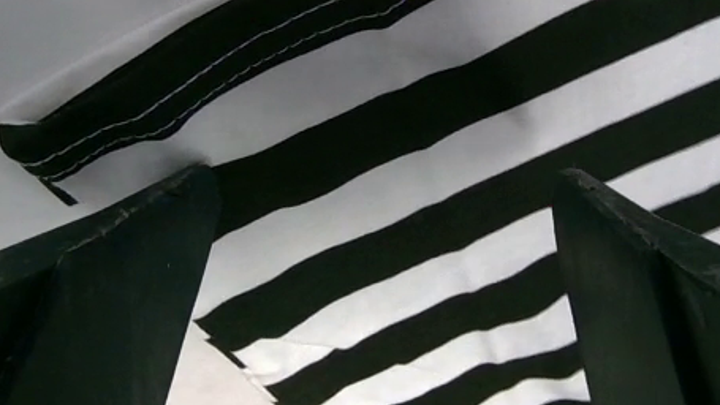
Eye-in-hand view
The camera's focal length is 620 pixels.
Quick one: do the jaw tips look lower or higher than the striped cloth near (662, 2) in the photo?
lower

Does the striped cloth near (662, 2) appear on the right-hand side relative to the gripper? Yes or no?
yes

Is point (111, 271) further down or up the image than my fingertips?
down

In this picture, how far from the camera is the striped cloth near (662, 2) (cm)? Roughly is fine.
around 15 cm

